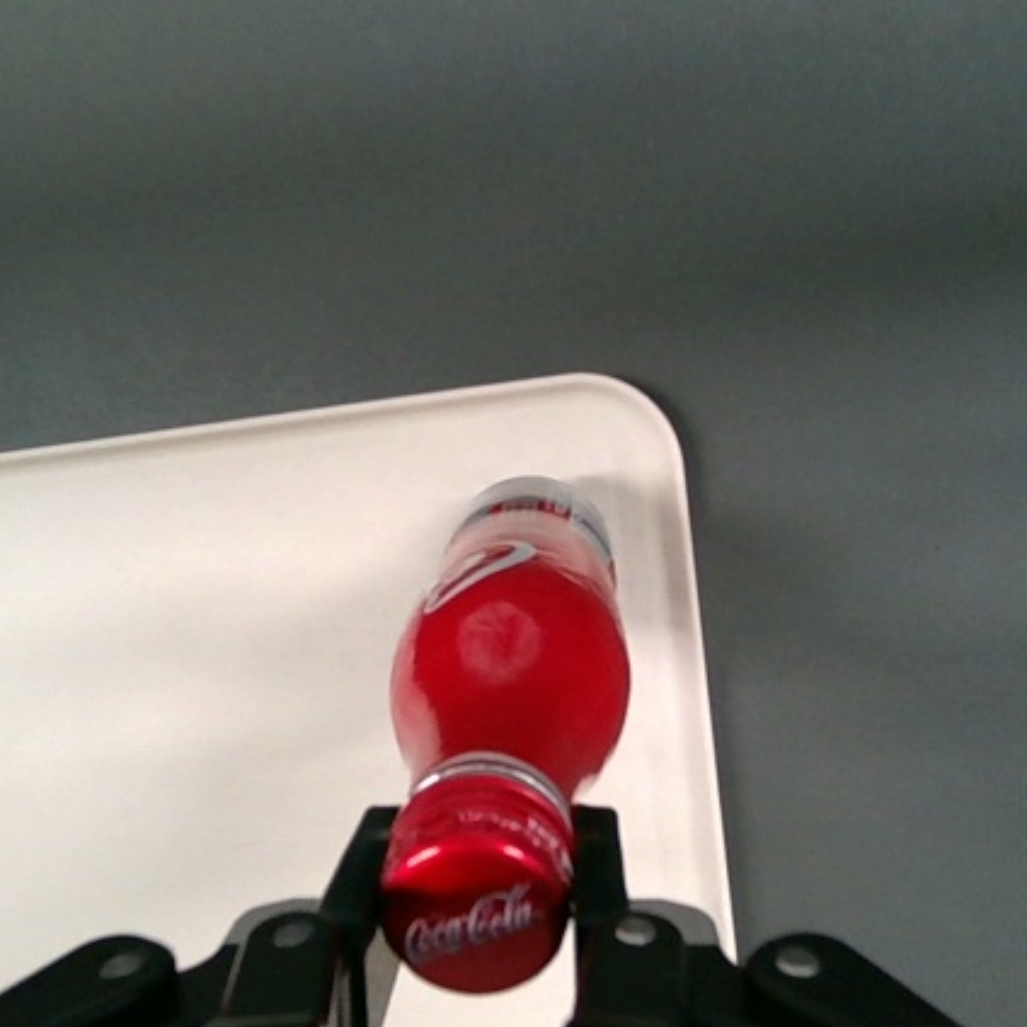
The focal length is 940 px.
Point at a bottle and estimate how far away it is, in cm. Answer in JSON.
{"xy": [509, 686], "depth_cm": 15.7}
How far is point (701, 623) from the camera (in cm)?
33.3
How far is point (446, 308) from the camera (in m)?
0.326
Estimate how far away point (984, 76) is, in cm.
30.0
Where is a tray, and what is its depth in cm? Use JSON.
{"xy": [69, 686], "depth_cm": 35.7}
